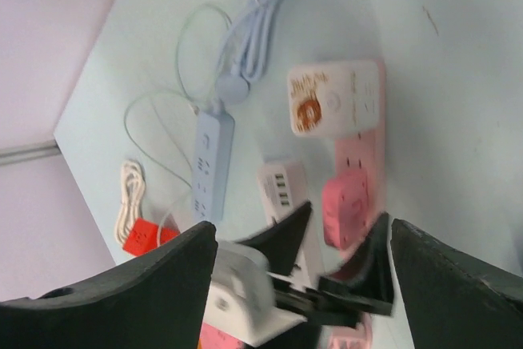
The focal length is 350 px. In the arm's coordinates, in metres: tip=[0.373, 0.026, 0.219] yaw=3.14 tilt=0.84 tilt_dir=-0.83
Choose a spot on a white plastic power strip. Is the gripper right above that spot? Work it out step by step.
White plastic power strip: pixel (281, 176)
Where the gripper would land: (444, 150)
Gap right in the picture ≈ -0.163 m
Gap up in the picture ≈ -0.043 m
Picture right, in the arm's axes = (cos(yaw), sin(yaw)) = (cos(3.14), sin(3.14)) = (-1.000, 0.002)
Picture up, in the arm's axes = (-sin(yaw), cos(yaw)) = (-0.002, -1.000)
Move = gap right × picture right + gap up × picture up = -0.163 × (-1.000, 0.002) + (-0.043) × (-0.002, -1.000) = (0.163, 0.043) m
Target = tip + move = (0.373, 0.026) + (0.163, 0.043) = (0.536, 0.069) m
Distance to move = √(0.163² + 0.043²) = 0.169 m
Lined up (within 0.02 m)? 0.169 ≥ 0.02, so no
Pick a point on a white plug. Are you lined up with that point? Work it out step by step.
White plug: pixel (335, 88)
Where the gripper would land: (444, 150)
Gap right in the picture ≈ -0.057 m
Gap up in the picture ≈ 0.054 m
Picture right, in the arm's axes = (cos(yaw), sin(yaw)) = (cos(3.14), sin(3.14)) = (-1.000, 0.002)
Picture up, in the arm's axes = (-sin(yaw), cos(yaw)) = (-0.002, -1.000)
Move = gap right × picture right + gap up × picture up = -0.057 × (-1.000, 0.002) + 0.054 × (-0.002, -1.000) = (0.057, -0.054) m
Target = tip + move = (0.373, 0.026) + (0.057, -0.054) = (0.430, -0.028) m
Distance to move = √(0.057² + (-0.054)²) = 0.079 m
Lined up (within 0.02 m)? 0.079 ≥ 0.02, so no
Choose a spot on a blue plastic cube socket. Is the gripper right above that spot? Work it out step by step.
Blue plastic cube socket: pixel (215, 128)
Where the gripper would land: (444, 150)
Gap right in the picture ≈ -0.271 m
Gap up in the picture ≈ 0.002 m
Picture right, in the arm's axes = (cos(yaw), sin(yaw)) = (cos(3.14), sin(3.14)) = (-1.000, 0.002)
Picture up, in the arm's axes = (-sin(yaw), cos(yaw)) = (-0.002, -1.000)
Move = gap right × picture right + gap up × picture up = -0.271 × (-1.000, 0.002) + 0.002 × (-0.002, -1.000) = (0.271, -0.003) m
Target = tip + move = (0.373, 0.026) + (0.271, -0.003) = (0.644, 0.023) m
Distance to move = √(0.271² + (-0.003)²) = 0.271 m
Lined up (within 0.02 m)? 0.271 ≥ 0.02, so no
